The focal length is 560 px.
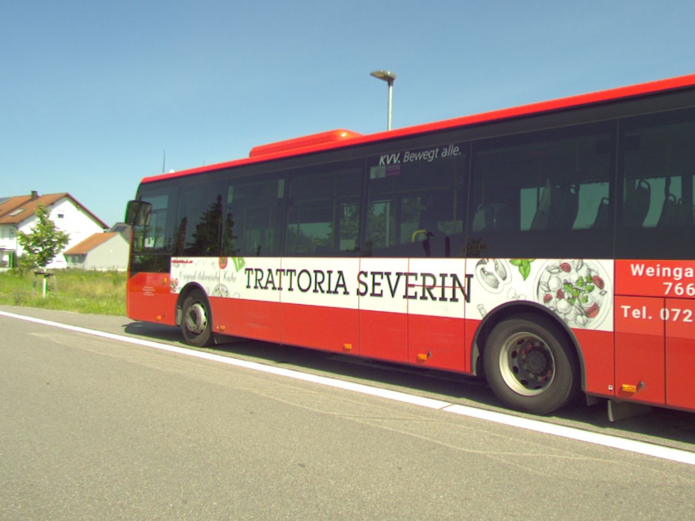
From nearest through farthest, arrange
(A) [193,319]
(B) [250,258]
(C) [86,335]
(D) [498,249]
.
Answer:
(D) [498,249] → (B) [250,258] → (A) [193,319] → (C) [86,335]

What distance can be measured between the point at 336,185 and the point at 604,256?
6.12 metres

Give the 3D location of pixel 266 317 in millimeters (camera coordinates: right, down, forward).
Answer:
(-1119, 773, 8010)

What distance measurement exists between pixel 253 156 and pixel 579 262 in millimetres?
5696

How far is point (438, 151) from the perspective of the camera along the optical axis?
6122mm

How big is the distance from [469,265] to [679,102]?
2.37 m

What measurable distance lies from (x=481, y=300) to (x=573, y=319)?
2.96ft

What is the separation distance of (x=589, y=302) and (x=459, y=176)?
3.91 metres

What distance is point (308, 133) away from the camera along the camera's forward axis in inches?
309

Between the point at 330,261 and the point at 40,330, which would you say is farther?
the point at 40,330

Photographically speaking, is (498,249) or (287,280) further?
(287,280)

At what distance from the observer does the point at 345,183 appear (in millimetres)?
10008

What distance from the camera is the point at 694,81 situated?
13.8 feet

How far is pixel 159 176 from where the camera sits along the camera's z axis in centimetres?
1063

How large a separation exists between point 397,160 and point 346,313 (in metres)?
1.90

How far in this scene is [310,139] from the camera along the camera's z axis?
7.78 m

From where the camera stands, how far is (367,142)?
681 centimetres

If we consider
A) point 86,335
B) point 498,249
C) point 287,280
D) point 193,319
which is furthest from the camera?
point 86,335

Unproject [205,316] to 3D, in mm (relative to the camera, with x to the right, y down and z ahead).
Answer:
(-2266, 870, 9319)

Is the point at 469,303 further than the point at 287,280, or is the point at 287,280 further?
the point at 287,280

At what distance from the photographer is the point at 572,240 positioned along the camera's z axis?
4660mm

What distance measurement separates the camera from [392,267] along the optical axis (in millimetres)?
6353

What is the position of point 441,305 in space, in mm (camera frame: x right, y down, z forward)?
(992, 466, 5855)
